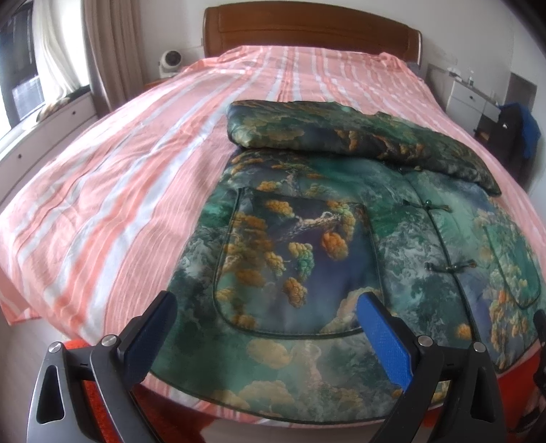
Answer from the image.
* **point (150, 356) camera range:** 68 millimeters
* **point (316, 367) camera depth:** 124 millimeters
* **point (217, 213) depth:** 209 millimeters
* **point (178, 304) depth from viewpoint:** 142 millimeters
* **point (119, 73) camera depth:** 1226 millimeters
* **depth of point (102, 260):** 193 millimeters
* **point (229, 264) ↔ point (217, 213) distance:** 59 millimeters
